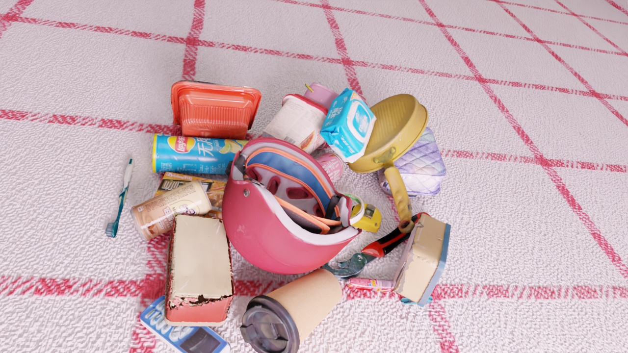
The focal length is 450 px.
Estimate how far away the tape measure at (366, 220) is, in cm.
84.3
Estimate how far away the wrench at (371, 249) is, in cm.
81.0
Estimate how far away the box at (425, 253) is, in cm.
72.6
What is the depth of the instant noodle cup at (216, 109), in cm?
87.2
